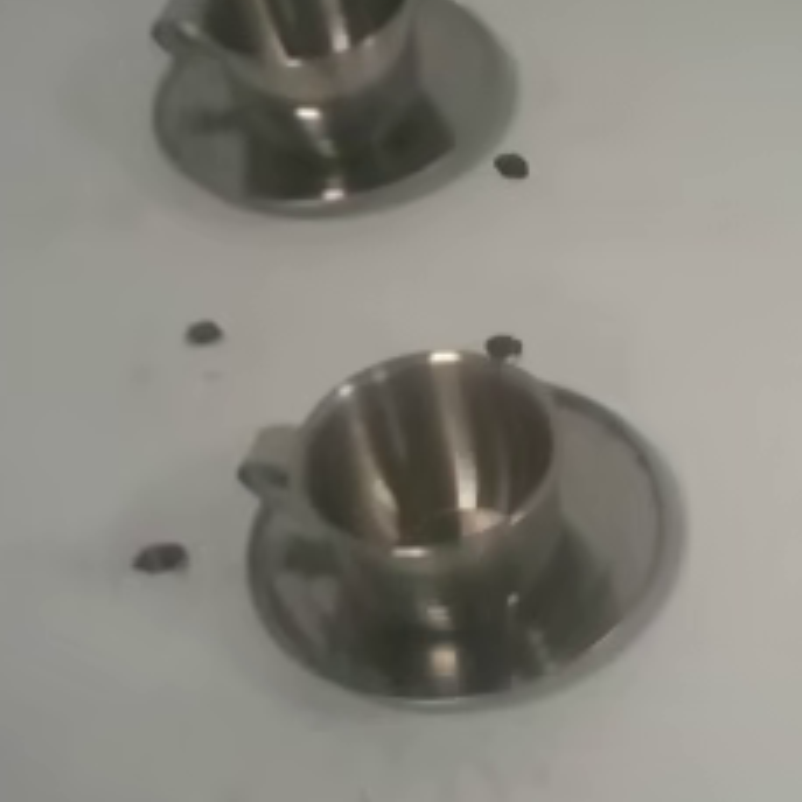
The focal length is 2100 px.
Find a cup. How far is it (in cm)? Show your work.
Pixel: (418, 471)
Edge pixels: (348, 379), (523, 589)
Size in the image = √((523 - 348)² + (589 - 379)²) = 273 px
Actual size ≈ 6.0 cm
Depth = focal length × actual size / size in the image = 2100 × 6.0 / 273 = 46.2 cm
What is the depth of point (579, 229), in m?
0.544
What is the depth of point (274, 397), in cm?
51.4
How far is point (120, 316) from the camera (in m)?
0.537
